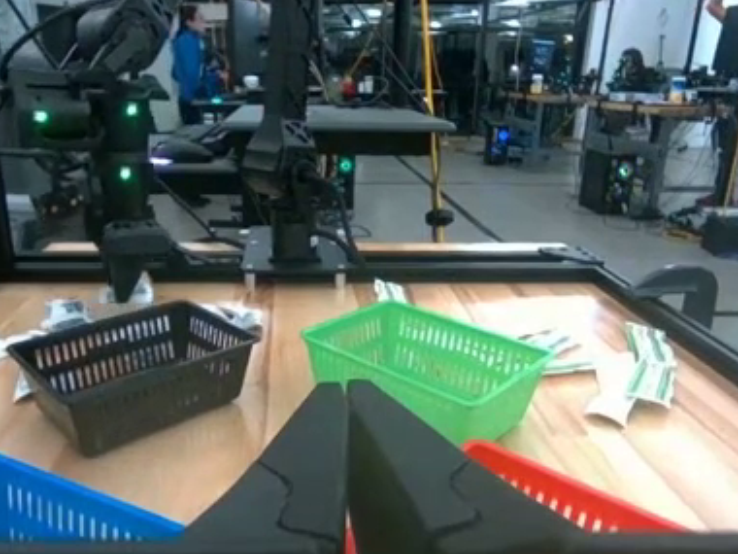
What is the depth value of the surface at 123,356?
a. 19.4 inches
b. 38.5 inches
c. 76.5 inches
a. 19.4 inches

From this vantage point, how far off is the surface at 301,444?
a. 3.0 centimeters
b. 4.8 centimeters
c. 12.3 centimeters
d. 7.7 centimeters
d. 7.7 centimeters

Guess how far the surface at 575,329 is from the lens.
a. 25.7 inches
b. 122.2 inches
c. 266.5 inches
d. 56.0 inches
a. 25.7 inches

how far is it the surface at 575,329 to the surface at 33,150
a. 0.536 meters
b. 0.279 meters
a. 0.536 meters

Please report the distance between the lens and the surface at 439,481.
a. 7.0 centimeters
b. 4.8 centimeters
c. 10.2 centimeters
a. 7.0 centimeters

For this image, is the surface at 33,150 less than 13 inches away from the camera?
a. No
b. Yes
a. No

